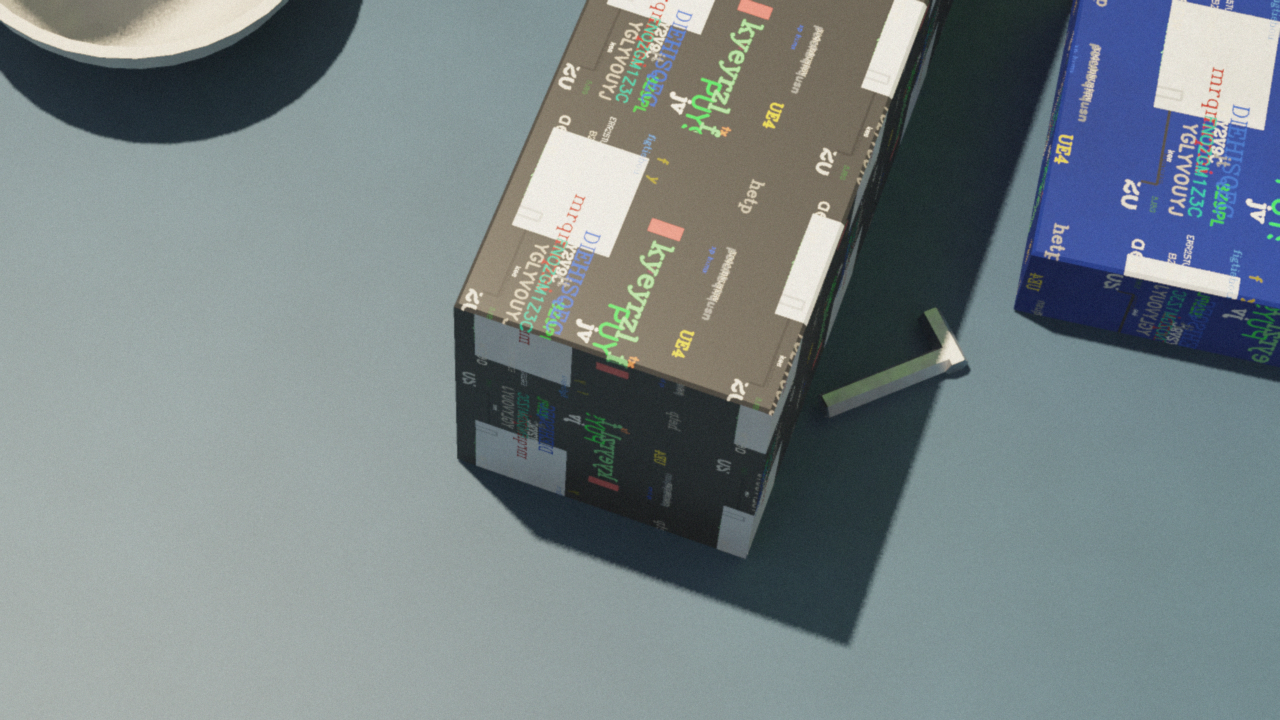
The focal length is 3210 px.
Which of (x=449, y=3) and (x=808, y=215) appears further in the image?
(x=449, y=3)

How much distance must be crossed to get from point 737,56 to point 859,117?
2.9 centimetres

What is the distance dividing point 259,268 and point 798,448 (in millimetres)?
132

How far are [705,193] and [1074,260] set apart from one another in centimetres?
10.0

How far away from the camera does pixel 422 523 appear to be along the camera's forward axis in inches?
28.26

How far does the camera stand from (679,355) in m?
0.652

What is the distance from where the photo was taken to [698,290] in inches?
25.93

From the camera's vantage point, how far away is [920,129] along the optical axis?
76.8cm

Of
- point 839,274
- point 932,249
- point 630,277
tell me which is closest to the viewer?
point 630,277

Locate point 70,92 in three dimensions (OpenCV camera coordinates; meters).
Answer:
(-0.135, -0.064, 0.762)

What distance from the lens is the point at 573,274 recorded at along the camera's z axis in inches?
25.95

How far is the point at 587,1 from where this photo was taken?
68.8 cm

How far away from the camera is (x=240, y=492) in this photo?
71.9 centimetres

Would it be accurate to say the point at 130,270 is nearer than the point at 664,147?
No

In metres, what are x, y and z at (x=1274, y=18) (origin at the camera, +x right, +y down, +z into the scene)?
(0.149, -0.080, 0.751)

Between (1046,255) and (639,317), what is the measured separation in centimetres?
11.4

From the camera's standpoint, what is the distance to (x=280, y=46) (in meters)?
0.770

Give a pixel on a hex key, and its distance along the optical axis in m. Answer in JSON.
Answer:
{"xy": [903, 371], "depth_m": 0.733}
